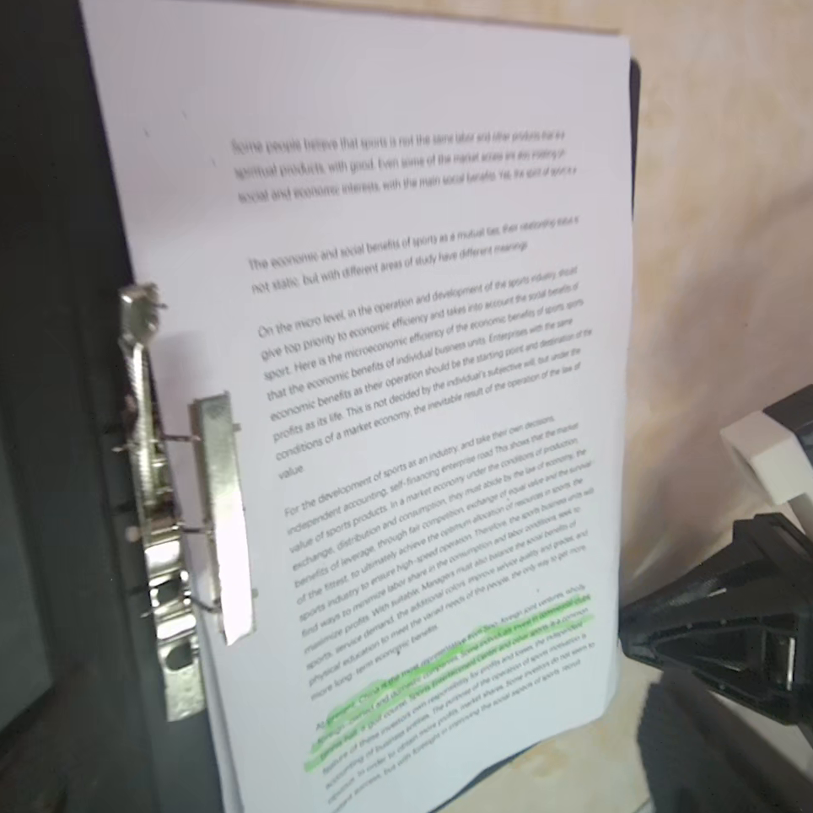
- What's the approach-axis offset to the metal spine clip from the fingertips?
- About 0.075m.
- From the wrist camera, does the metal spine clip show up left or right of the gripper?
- Left.
